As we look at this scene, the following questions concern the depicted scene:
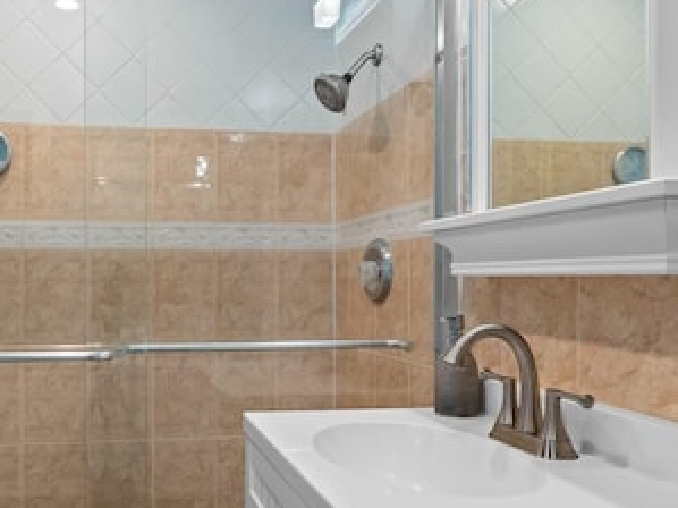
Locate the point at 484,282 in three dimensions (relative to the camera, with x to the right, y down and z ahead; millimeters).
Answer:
(277, 59, 1477)

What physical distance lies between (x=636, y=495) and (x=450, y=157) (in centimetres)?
94

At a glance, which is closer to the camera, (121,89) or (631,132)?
(631,132)

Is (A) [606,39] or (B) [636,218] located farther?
(A) [606,39]

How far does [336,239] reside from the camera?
1697mm

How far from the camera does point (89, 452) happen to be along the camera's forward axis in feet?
5.08

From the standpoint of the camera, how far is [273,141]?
5.44 feet

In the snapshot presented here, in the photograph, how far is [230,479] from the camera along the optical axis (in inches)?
65.0

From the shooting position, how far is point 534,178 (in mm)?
1267

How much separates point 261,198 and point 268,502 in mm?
769

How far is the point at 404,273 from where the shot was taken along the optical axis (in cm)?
170

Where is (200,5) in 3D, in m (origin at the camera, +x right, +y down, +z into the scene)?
(-0.33, -0.57, 1.59)

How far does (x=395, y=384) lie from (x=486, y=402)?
35 cm

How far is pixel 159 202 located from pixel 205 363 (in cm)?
40

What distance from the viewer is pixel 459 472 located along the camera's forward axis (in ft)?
3.75

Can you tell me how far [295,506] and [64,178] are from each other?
3.26 feet

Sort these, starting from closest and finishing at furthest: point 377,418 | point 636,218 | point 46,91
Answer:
point 636,218
point 377,418
point 46,91

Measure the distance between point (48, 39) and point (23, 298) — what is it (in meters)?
0.61

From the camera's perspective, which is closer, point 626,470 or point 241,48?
point 626,470

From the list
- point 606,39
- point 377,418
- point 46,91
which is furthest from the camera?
point 46,91

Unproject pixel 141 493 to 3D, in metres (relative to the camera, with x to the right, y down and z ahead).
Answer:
(-0.47, 0.56, 1.57)

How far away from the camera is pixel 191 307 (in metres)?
1.61

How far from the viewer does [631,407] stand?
1055mm
